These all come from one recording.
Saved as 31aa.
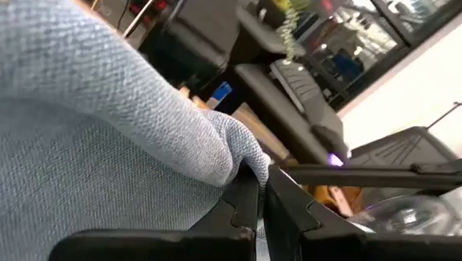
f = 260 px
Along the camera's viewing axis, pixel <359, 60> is 3.00 m out.
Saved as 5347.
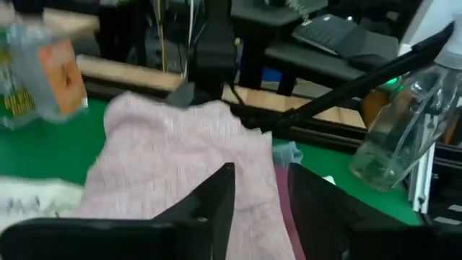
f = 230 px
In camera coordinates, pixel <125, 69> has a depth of 0.57 m.
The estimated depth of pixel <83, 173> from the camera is 0.32 m.
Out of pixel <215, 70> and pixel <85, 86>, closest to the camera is pixel <215, 70>.
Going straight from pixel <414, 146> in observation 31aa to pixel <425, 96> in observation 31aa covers 2.19 m.
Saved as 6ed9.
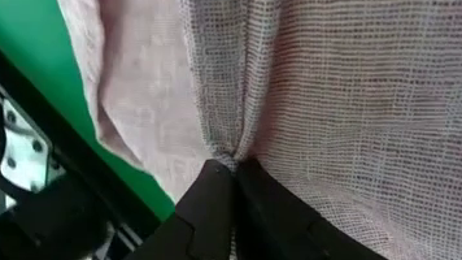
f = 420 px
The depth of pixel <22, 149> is 0.28 m.
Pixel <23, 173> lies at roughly 0.29 m from the camera.
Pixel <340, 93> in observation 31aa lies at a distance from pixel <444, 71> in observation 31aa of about 1.01 m.
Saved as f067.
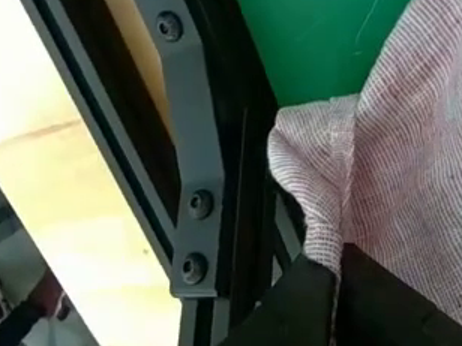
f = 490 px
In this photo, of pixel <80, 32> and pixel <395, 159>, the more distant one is pixel <80, 32>.
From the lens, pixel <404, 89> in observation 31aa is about 2.81 m away.
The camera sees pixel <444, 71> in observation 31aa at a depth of 2.65 m.
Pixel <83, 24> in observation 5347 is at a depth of 0.78 m.
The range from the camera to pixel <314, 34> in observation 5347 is 0.69 m.
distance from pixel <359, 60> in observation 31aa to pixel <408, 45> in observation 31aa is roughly 0.47 m
